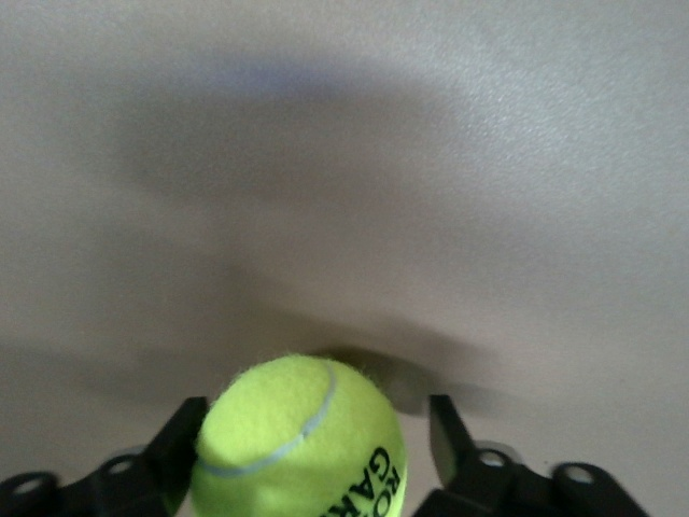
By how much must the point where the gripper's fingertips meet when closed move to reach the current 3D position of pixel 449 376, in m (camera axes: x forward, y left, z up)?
(-0.008, -0.049, 0.016)

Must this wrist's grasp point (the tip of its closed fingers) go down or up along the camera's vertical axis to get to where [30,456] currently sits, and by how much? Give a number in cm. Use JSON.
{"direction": "down", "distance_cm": 2.7}

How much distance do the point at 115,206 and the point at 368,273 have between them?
0.090 meters

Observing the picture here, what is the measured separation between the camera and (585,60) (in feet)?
0.389

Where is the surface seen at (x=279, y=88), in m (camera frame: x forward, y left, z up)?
(0.127, 0.021, 0.052)

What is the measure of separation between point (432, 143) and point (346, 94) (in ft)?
0.100

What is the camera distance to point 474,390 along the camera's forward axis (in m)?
0.156

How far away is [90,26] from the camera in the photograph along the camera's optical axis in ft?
0.409

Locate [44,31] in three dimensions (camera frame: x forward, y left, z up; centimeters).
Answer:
(12.6, 9.2, 7.0)

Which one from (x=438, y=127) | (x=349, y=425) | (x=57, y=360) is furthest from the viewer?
(x=57, y=360)

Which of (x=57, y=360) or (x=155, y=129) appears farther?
(x=57, y=360)

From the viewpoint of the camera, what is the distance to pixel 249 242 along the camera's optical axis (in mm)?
144

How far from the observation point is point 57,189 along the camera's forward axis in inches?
5.60

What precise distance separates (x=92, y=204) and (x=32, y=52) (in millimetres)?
48

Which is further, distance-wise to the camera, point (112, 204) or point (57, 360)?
point (57, 360)

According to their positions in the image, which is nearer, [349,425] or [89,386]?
[349,425]

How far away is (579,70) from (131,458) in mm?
168

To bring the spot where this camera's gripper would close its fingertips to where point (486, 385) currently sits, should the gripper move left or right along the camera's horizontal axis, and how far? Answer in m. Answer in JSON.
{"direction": "right", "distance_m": 0.063}

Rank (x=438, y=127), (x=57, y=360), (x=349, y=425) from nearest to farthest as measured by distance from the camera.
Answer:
1. (x=349, y=425)
2. (x=438, y=127)
3. (x=57, y=360)

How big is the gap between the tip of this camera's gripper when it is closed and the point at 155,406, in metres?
0.068

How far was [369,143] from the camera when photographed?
5.12 inches

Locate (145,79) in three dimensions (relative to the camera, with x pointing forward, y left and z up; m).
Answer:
(0.128, 0.063, 0.056)

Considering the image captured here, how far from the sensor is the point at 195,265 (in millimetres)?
148

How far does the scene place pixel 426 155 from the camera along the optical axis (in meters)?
0.130

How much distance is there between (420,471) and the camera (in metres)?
0.171

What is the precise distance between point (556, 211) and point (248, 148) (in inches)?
3.97

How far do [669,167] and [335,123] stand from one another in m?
0.103
